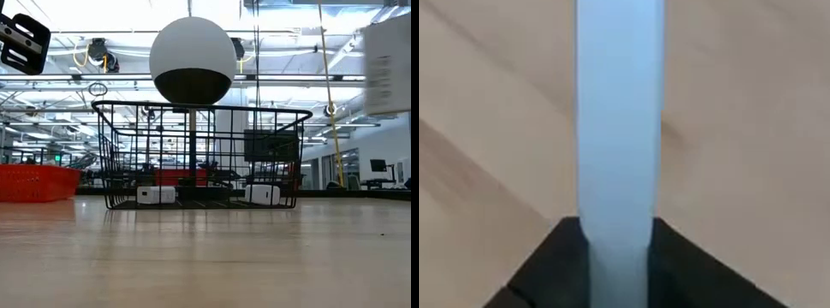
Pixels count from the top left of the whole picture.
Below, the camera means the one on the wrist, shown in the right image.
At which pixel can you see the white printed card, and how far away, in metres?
(619, 78), 0.091 metres

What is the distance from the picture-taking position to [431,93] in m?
0.262

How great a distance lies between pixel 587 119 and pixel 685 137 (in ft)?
0.627

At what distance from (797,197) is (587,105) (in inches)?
8.57

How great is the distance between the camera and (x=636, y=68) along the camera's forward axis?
90 millimetres

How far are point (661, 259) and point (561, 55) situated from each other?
0.198m

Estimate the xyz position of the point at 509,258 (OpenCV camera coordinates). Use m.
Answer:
(-0.058, 0.052, 0.269)

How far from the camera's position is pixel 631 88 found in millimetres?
91

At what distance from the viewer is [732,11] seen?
0.280 metres

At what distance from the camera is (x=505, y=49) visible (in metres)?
0.266

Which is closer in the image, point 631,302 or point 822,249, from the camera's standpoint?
point 631,302

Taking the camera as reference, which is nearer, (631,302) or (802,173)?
(631,302)

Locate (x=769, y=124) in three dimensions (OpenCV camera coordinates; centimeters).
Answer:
(7.1, -1.5, 28.4)

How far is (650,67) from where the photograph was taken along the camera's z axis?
0.091 m

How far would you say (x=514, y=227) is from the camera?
0.269 meters

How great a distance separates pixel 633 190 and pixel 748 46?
0.206 metres

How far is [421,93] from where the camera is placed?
26.1 centimetres
